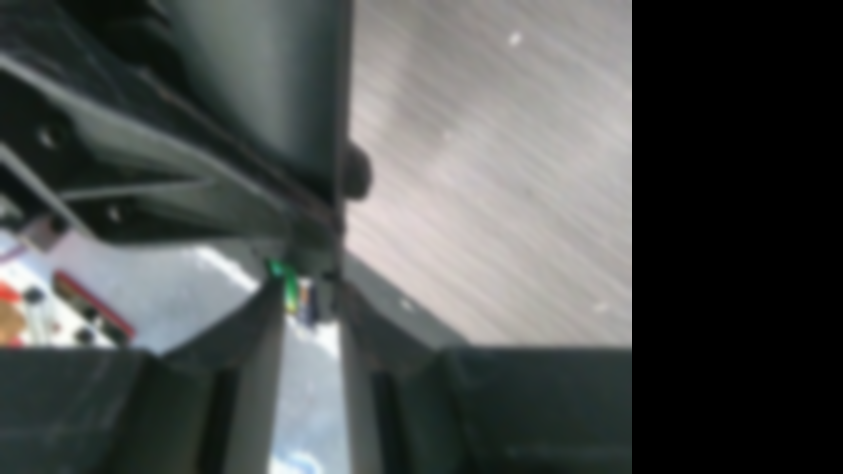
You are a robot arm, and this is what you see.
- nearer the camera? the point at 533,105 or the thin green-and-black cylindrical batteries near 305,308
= thin green-and-black cylindrical batteries near 305,308
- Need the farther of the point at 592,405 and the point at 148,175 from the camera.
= point at 148,175
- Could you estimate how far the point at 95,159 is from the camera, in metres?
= 0.113
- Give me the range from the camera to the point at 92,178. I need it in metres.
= 0.110
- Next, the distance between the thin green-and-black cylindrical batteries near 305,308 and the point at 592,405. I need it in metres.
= 0.135
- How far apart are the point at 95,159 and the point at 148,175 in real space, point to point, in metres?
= 0.021
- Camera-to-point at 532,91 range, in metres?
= 0.210
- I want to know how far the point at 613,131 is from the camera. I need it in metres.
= 0.204
